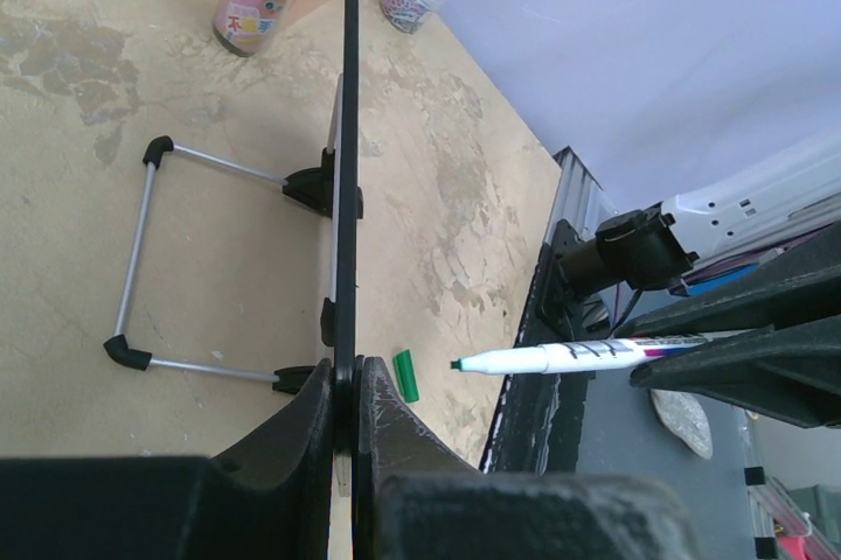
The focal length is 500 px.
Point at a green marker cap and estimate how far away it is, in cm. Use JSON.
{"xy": [404, 358], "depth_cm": 40.7}
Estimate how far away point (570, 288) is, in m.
0.622
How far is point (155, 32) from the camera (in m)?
0.381
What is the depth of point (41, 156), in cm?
29.1
